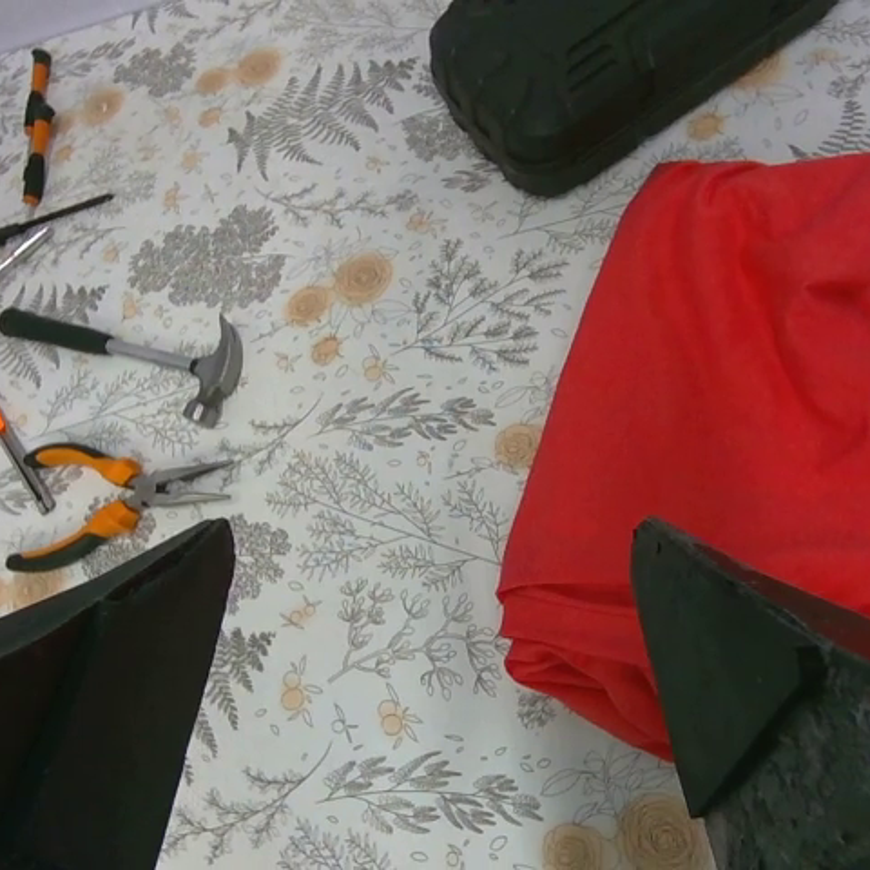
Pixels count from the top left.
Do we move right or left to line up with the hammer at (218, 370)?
left
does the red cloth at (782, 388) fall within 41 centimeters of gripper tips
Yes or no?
yes
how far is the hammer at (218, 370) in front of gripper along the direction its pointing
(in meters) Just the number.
0.24
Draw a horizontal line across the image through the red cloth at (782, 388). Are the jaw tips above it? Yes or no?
no
